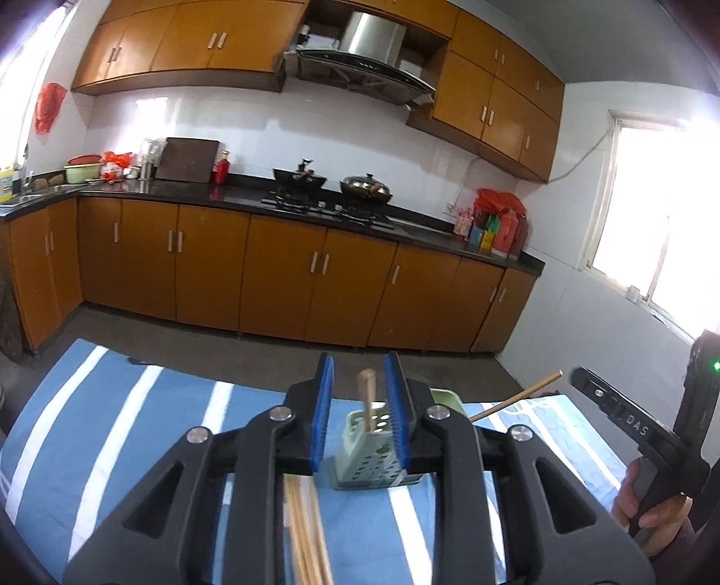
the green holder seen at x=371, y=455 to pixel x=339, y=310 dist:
1286 millimetres
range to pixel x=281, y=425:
73 millimetres
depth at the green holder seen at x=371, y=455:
261 millimetres
